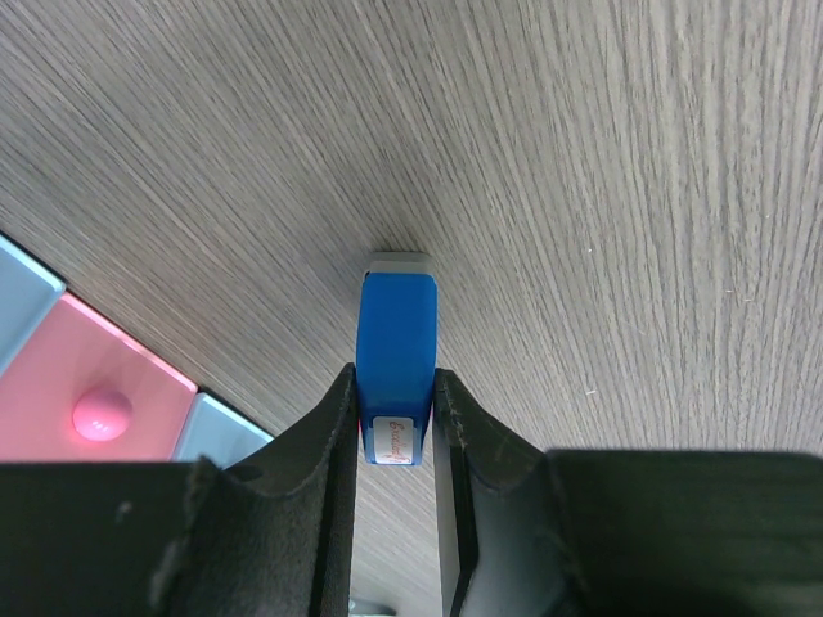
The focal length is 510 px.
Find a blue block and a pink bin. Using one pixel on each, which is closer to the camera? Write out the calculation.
Blue block: pixel (399, 337), depth ≈ 12.8 cm
Pink bin: pixel (79, 373), depth ≈ 18.6 cm
Comparison: 12.8 < 18.6
Closer to the camera: blue block
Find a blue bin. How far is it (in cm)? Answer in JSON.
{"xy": [223, 440], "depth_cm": 23.8}
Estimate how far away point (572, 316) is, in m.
0.176
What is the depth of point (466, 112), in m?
0.124
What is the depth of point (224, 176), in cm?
14.4
